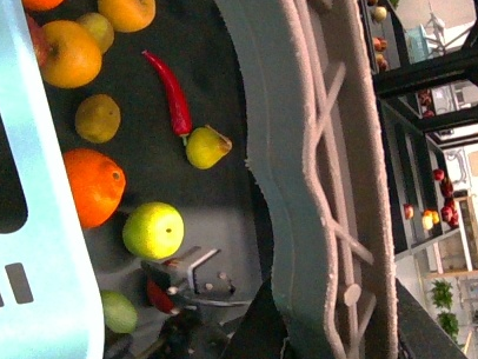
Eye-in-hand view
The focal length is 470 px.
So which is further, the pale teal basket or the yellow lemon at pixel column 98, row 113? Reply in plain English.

Between the pale teal basket and the yellow lemon at pixel column 98, row 113, the greater distance from the camera belongs to the yellow lemon.

